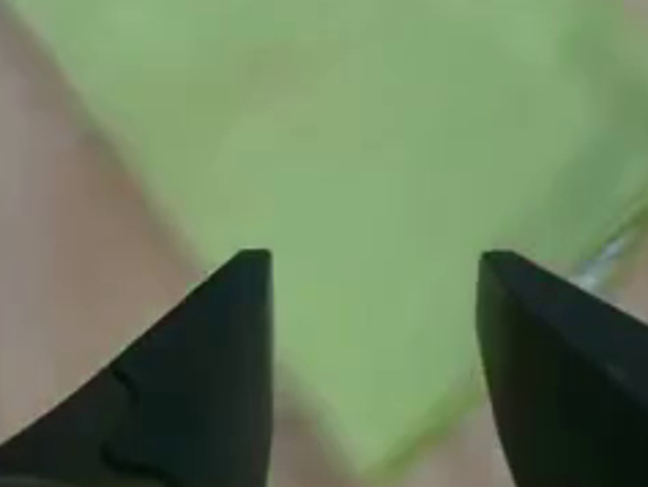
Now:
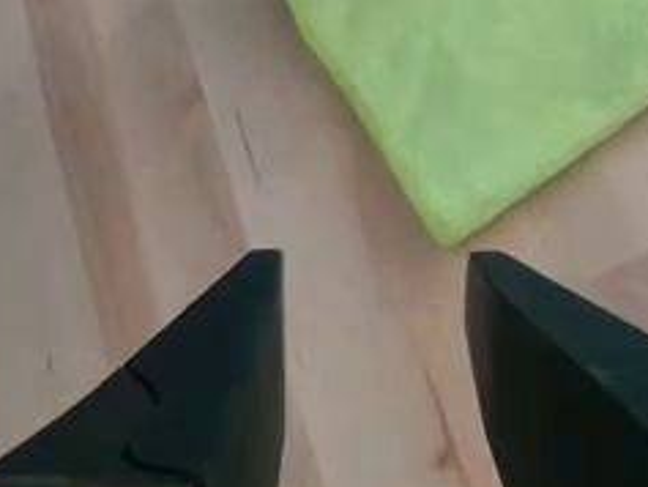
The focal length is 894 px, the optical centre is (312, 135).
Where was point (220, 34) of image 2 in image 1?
out of view
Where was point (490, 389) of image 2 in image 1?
on the gripper
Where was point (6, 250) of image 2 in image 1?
out of view
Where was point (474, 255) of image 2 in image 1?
on the gripper
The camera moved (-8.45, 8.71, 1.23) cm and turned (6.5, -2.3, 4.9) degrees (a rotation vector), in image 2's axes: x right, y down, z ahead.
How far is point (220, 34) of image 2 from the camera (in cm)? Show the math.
Same point in image 1: out of view, so can't triangulate
Estimated depth ≈ 37.5 cm
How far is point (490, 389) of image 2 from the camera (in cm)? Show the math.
Same point in image 1: it moves with the camera, so can't triangulate
Estimated depth ≈ 9.7 cm
